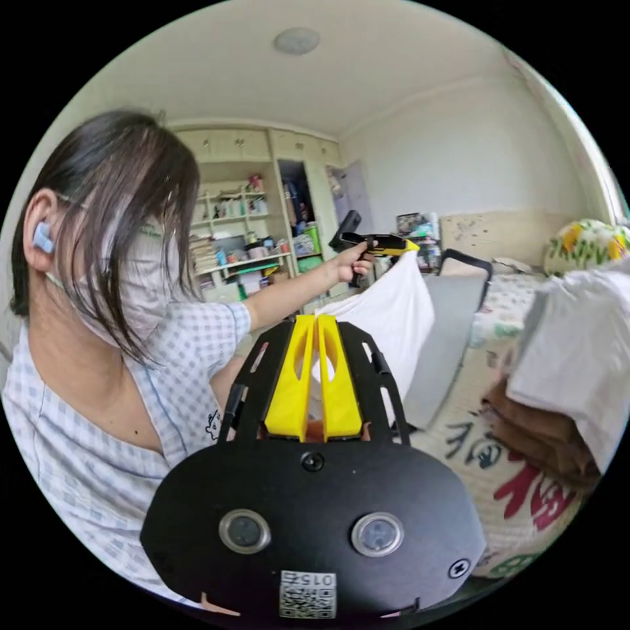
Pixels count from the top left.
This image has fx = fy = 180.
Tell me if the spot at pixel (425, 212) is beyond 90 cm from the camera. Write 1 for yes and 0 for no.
1
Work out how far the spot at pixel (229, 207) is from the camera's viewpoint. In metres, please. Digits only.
2.280
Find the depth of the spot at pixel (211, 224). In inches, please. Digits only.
86.7
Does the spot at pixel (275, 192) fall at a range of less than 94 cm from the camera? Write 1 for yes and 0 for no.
0
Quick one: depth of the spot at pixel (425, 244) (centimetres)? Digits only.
187.4
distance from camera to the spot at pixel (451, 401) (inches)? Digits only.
10.6
